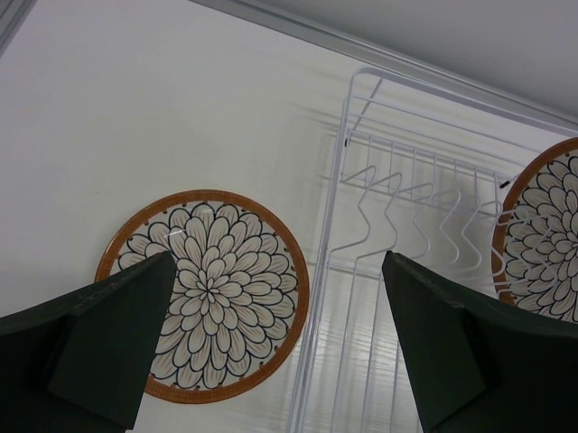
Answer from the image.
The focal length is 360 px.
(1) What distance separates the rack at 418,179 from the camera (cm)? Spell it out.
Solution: forty-seven centimetres
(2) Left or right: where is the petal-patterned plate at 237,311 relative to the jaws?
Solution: left
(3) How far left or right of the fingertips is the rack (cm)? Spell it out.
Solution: right: eighteen centimetres
